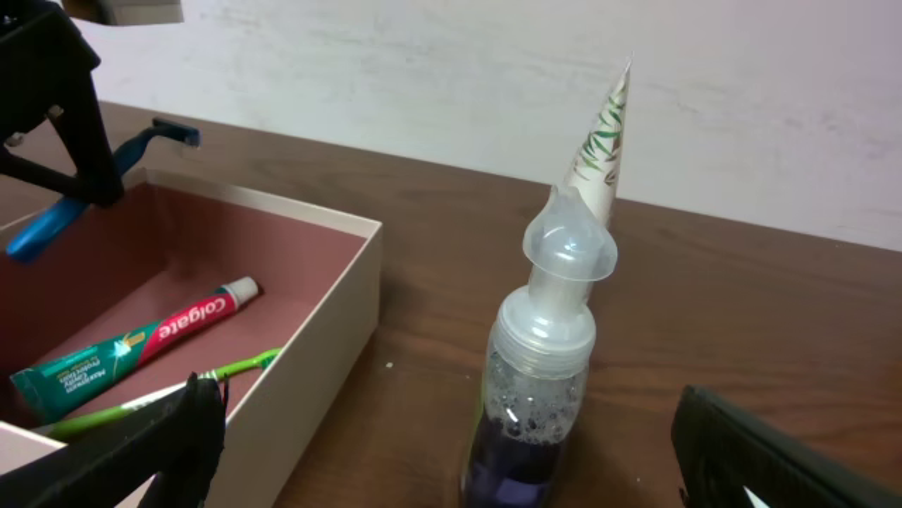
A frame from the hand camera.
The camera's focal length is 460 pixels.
Input: Looking at the image, how far left or right of the fingertips is the bottle located at x=543, y=330? Reply in plain English.
Output: That's 35 mm right.
Input: For alignment with the toothpaste located at x=58, y=385, what lateral step should the arm take? Reply in plain English.
Output: Probably 227 mm left.
Input: Suppose you drive the end effector forward by 100 mm. Would you still come up short of the toothpaste located at x=58, y=385?
Output: yes
